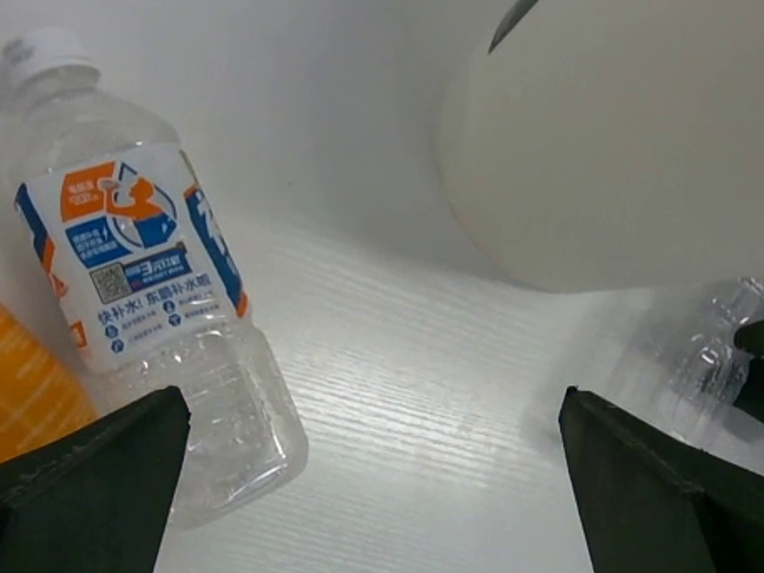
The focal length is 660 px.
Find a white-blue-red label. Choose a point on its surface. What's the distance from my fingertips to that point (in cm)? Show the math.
Where the fingertips would meet: at (371, 403), depth: about 14.9 cm
White-blue-red label: at (132, 253), depth: about 23.0 cm
Forward = object depth - fingertip depth = 23.0 - 14.9 = 8.1 cm
Right of the fingertips: about -8.7 cm
Down from the fingertips: about -4.3 cm
Straight-line distance = sqrt(forward^2 + right^2 + down^2) = sqrt(8.1^2 + (-8.7)^2 + (-4.3)^2) = 12.6 cm
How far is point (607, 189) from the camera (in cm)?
24.8
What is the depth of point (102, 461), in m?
0.109
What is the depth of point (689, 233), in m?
0.239
